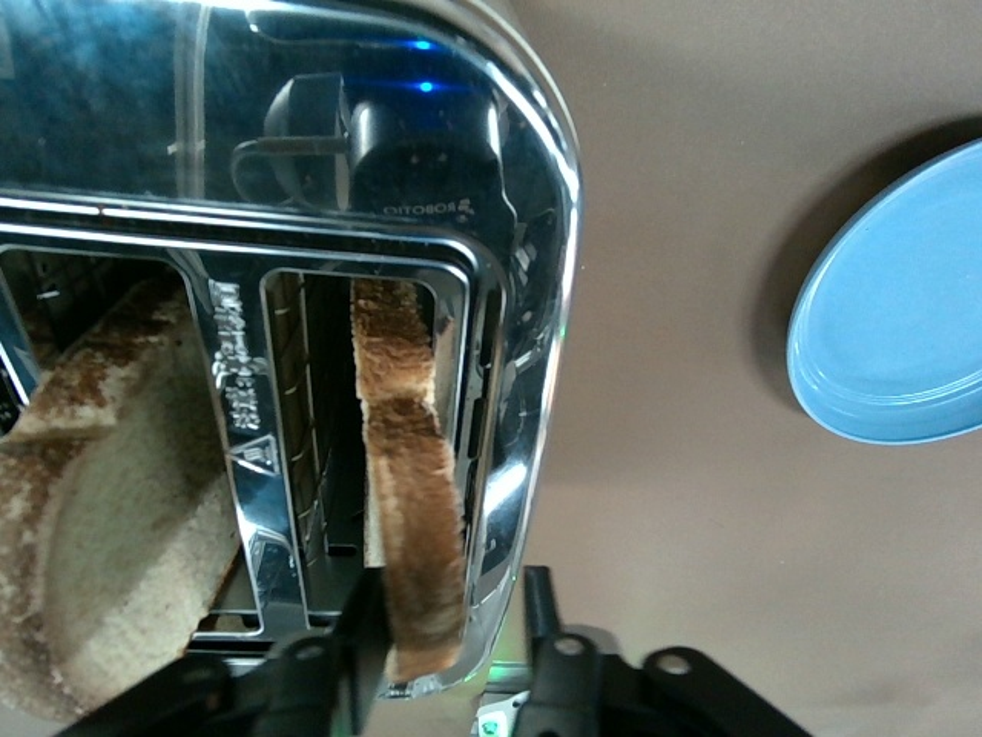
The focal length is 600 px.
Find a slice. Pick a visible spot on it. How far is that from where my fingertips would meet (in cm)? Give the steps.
Where the fingertips would meet: at (458, 600), depth ≈ 16.4 cm
Slice: at (407, 459), depth ≈ 11.7 cm
Forward = object depth − fingertip depth = 11.7 − 16.4 = -4.7 cm
Right of the fingertips ≈ -0.7 cm
Down from the fingertips ≈ -4.6 cm
Distance = √(forward² + right² + down²) = √((-4.7)² + (-0.7)² + (-4.6)²) = 6.6 cm
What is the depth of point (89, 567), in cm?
13.0
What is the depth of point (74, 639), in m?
0.129
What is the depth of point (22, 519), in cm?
11.6
